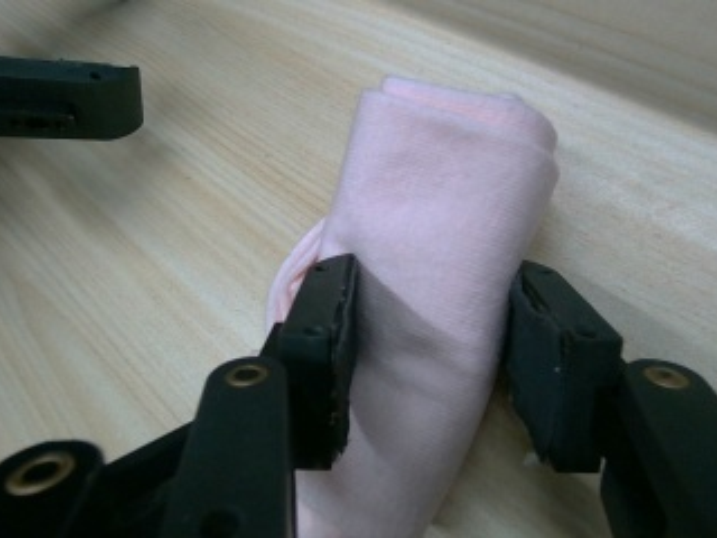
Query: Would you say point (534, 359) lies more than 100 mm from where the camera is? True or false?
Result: False.
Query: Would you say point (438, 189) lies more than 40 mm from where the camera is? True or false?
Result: True.
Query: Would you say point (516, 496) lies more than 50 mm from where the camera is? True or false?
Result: True.
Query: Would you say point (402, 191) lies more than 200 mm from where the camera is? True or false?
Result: False.
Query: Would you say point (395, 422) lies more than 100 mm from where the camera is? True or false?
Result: False.
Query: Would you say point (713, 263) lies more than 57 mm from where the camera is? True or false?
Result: True.
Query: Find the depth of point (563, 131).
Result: I'd say 118 mm.
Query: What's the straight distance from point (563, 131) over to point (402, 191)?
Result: Roughly 56 mm in a straight line.
